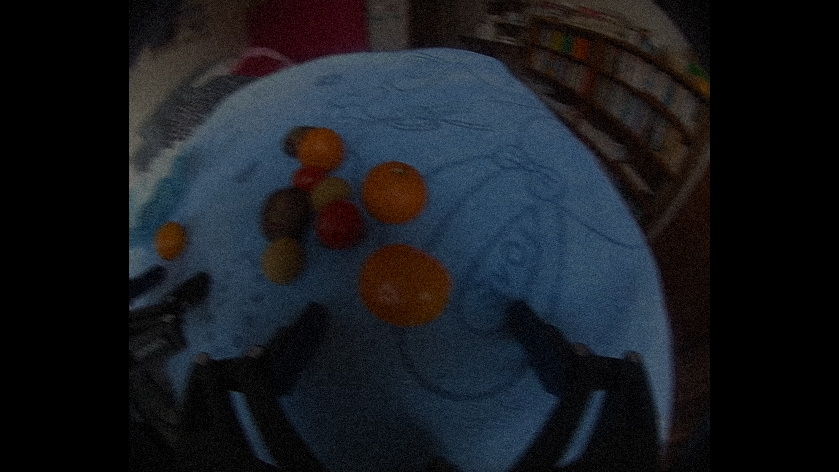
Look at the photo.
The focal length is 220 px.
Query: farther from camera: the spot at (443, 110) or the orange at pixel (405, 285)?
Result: The spot at (443, 110)
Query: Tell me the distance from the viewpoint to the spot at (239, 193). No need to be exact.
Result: Roughly 16 cm
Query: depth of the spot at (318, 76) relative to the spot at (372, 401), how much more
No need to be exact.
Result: Roughly 27 cm
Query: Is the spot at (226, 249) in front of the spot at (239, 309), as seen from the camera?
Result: No
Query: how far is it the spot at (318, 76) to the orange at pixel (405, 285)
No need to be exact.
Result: Roughly 49 cm
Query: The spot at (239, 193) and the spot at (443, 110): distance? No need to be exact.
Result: Roughly 24 cm
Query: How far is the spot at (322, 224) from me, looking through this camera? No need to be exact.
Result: Roughly 11 cm
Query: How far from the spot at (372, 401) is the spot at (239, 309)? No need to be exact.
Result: Roughly 10 cm
